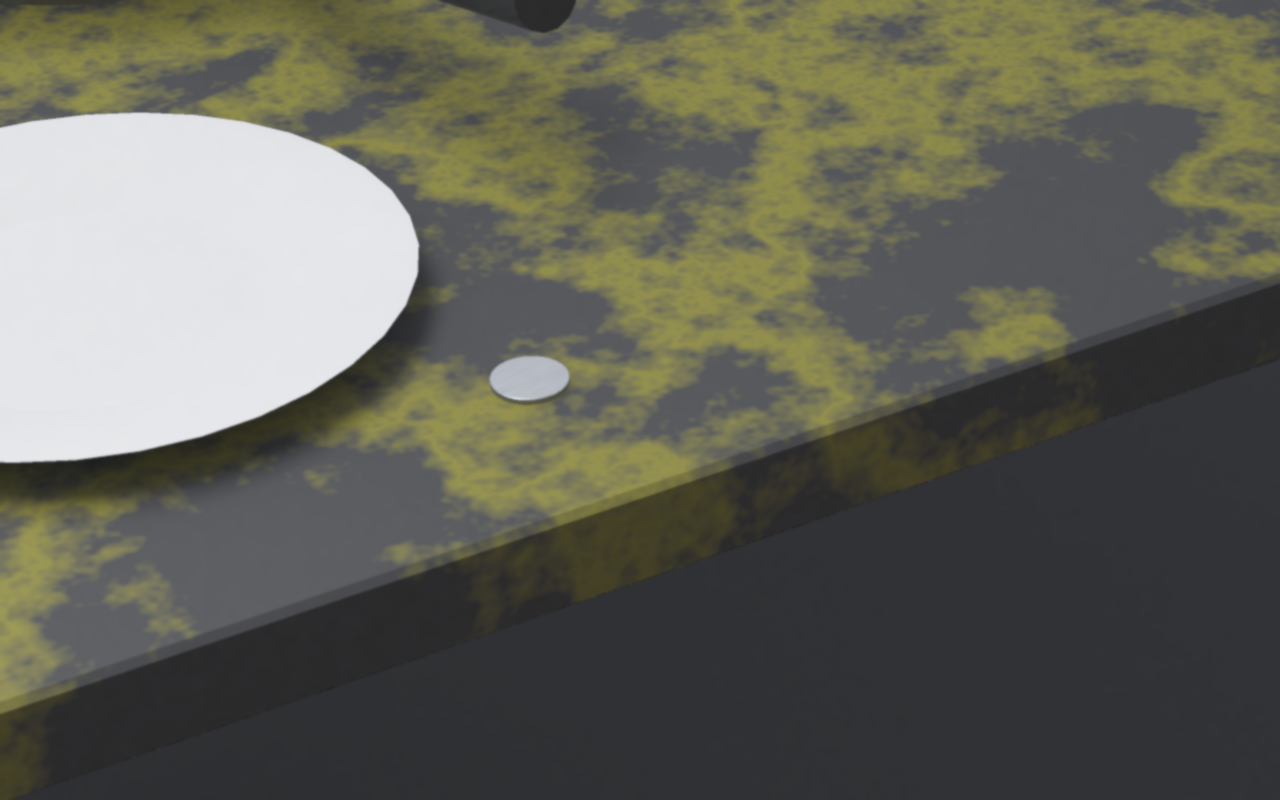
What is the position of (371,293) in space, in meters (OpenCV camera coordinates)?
(-0.075, -0.030, 0.949)

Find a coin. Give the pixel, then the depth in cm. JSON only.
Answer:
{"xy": [529, 380], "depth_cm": 93.0}

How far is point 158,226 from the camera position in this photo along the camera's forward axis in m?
1.002

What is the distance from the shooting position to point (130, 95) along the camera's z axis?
1081 mm

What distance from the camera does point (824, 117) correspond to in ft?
3.464

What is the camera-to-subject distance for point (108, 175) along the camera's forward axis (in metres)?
1.018

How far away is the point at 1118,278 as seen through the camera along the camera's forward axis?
970 mm

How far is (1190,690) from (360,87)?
1284 millimetres

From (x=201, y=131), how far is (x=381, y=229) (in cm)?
8.5

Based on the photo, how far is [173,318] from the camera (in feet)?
3.144

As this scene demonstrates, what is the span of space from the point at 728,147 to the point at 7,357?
9.21 inches

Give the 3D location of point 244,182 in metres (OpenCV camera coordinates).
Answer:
(-0.117, -0.064, 1.010)

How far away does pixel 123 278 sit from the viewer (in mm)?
978

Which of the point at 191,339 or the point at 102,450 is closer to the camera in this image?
the point at 102,450

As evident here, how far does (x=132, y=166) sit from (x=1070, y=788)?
1264mm

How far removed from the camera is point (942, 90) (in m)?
1.069

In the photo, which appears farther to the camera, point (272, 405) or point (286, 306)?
point (286, 306)

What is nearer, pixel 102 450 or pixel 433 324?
pixel 102 450
